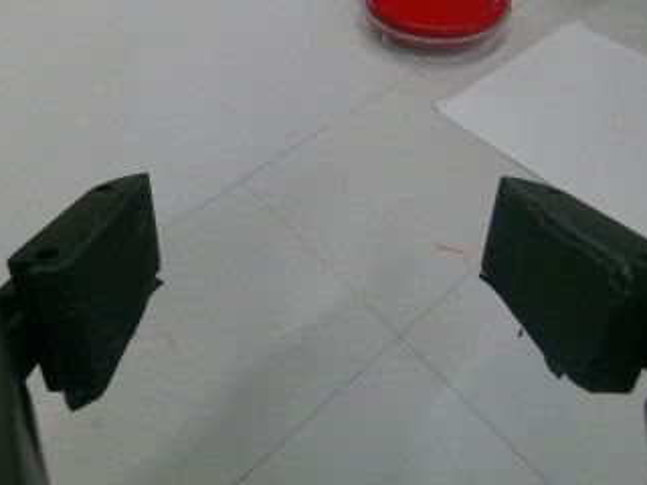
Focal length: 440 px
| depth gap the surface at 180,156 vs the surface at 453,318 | 3.9 centimetres |
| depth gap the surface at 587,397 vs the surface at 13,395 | 9.2 centimetres |
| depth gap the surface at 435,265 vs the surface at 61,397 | 3.1 centimetres |
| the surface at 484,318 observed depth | 15.6 centimetres |
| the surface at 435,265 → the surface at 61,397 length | 13.8 centimetres |
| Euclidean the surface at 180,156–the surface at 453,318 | 13.4 centimetres |
